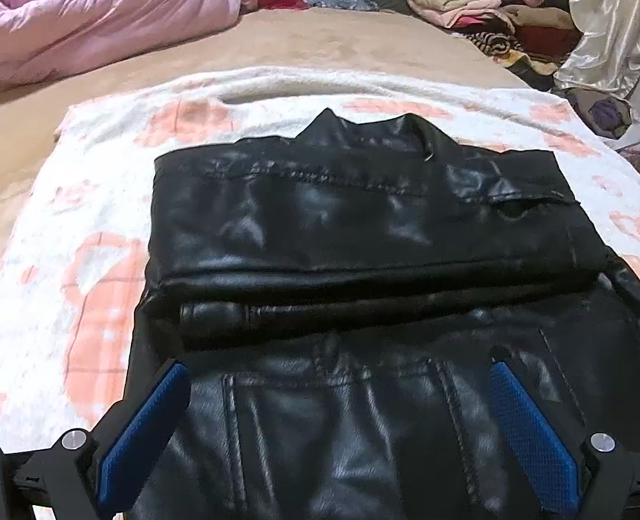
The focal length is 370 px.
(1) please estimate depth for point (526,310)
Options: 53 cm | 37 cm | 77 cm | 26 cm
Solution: 26 cm
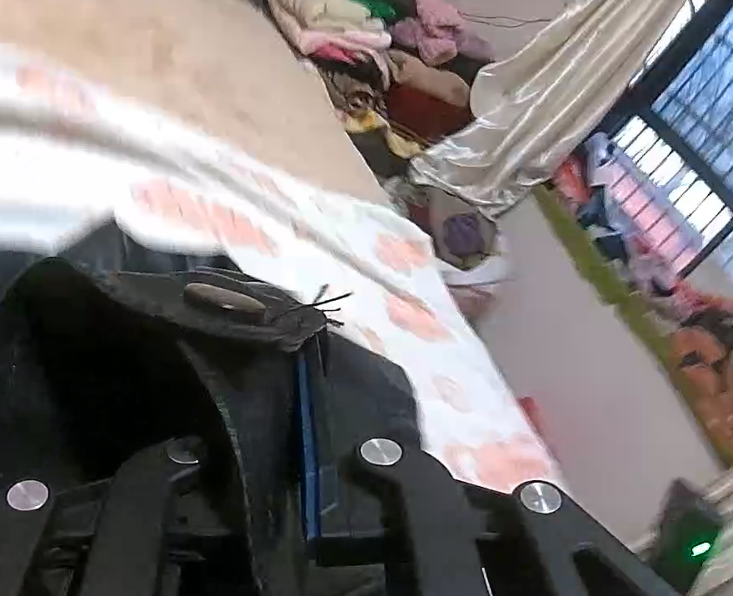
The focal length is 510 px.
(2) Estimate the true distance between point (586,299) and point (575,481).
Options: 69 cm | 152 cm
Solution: 69 cm
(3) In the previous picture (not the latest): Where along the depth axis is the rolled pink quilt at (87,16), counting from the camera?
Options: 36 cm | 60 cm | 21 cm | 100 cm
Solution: 60 cm
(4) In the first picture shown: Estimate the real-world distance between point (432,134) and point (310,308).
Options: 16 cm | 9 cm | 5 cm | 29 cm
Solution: 29 cm
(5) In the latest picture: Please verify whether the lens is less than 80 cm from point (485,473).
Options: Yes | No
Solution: Yes
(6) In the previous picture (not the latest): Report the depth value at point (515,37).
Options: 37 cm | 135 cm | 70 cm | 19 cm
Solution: 135 cm
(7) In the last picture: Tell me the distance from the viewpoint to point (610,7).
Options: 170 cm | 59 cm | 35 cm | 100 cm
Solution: 170 cm
